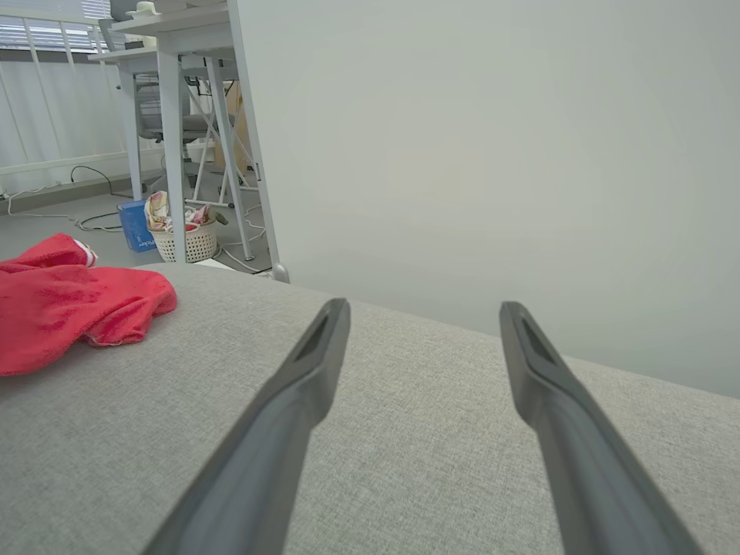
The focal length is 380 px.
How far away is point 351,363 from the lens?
1.037ft

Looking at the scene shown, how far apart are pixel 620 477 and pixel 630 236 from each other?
18.25 inches

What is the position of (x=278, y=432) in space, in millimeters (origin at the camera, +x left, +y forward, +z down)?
(17, 72, 29)

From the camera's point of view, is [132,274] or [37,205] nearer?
[132,274]

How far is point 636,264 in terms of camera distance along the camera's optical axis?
429 mm

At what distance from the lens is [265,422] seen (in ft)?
0.238

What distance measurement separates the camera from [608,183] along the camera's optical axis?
416 millimetres

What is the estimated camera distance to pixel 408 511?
0.195 m

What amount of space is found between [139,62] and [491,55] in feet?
4.958

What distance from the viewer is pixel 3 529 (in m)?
0.207

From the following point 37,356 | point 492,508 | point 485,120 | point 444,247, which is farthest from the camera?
point 444,247

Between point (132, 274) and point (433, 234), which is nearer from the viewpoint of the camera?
point (132, 274)

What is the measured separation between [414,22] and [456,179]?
0.685ft

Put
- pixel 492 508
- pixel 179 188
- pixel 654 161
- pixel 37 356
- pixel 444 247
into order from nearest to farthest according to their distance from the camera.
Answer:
1. pixel 492 508
2. pixel 37 356
3. pixel 654 161
4. pixel 444 247
5. pixel 179 188

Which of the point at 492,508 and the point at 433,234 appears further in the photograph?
the point at 433,234

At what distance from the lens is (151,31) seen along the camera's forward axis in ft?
3.208

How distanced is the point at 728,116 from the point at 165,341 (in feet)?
1.915

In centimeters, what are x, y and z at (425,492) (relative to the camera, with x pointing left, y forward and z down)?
(-3.0, 20.2, 11.7)

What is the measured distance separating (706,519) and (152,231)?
1.728m

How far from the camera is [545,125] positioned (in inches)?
17.13

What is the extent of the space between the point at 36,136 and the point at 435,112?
10.406 ft

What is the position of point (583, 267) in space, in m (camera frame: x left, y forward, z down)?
(-0.277, 0.467, -0.014)

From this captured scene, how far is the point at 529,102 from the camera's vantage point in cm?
43.6
